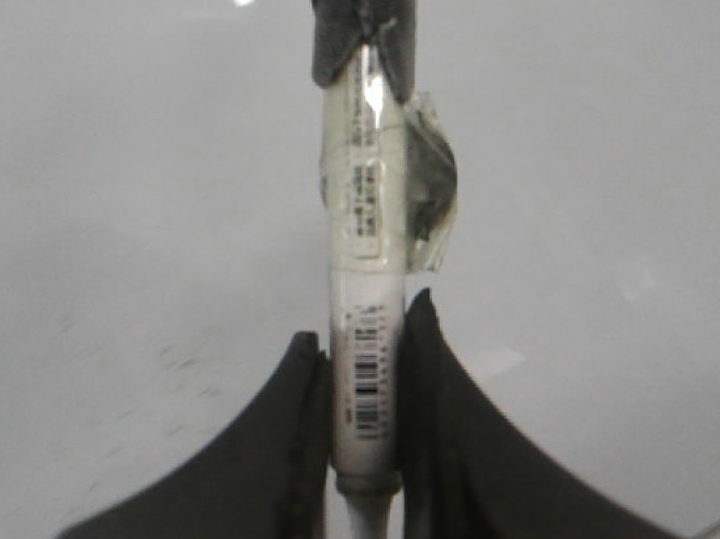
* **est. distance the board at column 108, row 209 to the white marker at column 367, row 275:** 17.2 centimetres.
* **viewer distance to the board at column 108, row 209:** 25.7 centimetres.
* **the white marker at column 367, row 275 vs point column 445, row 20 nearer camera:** The white marker at column 367, row 275.
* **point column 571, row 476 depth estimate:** 7.6 centimetres.
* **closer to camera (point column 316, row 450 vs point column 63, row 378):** Point column 316, row 450.
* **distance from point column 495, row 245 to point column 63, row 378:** 19.6 centimetres.
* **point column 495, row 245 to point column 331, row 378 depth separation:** 17.5 centimetres.
